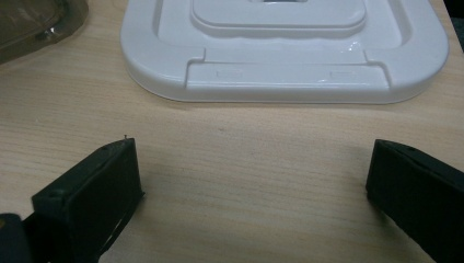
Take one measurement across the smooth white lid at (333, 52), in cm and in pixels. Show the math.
Physical span ~ 15.5 cm
Edges: (124, 52), (448, 52)
Span in pixels = 448 - 124 = 324 px
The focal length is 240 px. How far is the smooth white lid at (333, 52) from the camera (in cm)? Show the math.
Depth = focal length * physical span / span in pixels = 240 * 15.5 / 324 = 11.5 cm
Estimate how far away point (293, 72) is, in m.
0.111
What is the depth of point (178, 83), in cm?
10.6
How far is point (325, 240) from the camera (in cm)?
8.8
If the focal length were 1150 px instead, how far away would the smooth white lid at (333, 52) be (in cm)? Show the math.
Depth = focal length * physical span / span in pixels = 1150 * 15.5 / 324 = 55.0 cm
